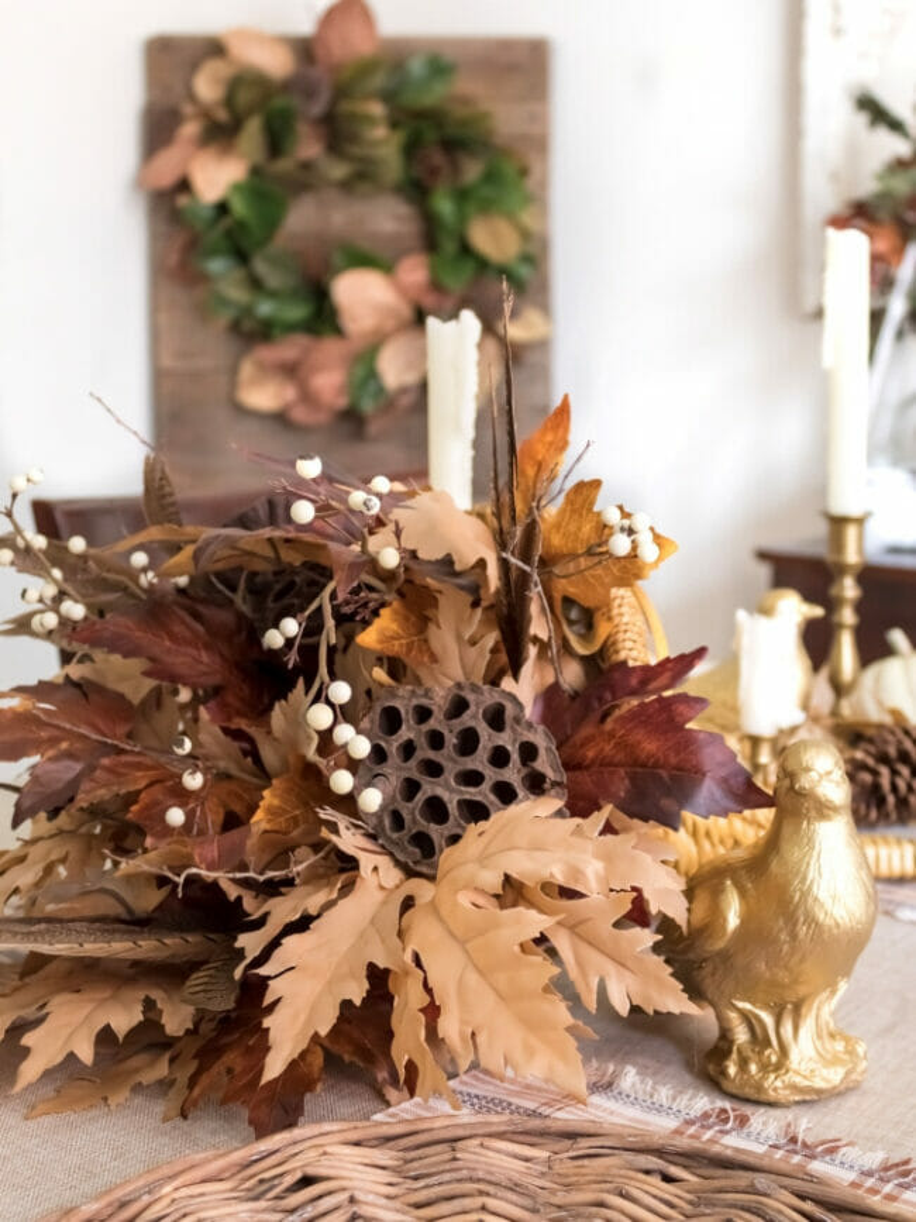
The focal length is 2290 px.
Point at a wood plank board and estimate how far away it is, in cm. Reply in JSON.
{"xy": [314, 230], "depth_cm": 277.9}
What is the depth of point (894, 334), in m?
2.587
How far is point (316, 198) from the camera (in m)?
2.773
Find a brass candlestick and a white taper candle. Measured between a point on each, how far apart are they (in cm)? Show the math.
Brass candlestick: at (844, 603), depth ≈ 150.3 cm
White taper candle: at (846, 367), depth ≈ 141.9 cm
Difference across the image ≈ 14.7 cm
Depth difference = 150.3 - 141.9 = 8.4 cm
Total distance = √(difference across the image² + depth difference²) = √(14.7² + 8.4²) = 16.9 cm
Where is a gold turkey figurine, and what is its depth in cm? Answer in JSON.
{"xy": [784, 940], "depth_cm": 103.6}
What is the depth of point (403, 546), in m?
1.042
